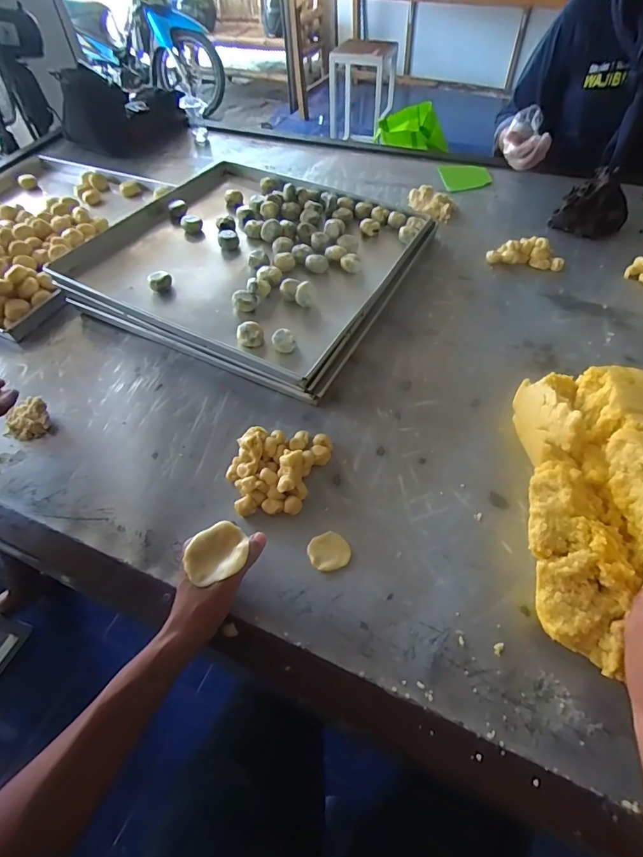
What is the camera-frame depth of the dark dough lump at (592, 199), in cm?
83.3
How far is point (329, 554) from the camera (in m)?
0.50
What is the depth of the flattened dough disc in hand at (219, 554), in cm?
41.7
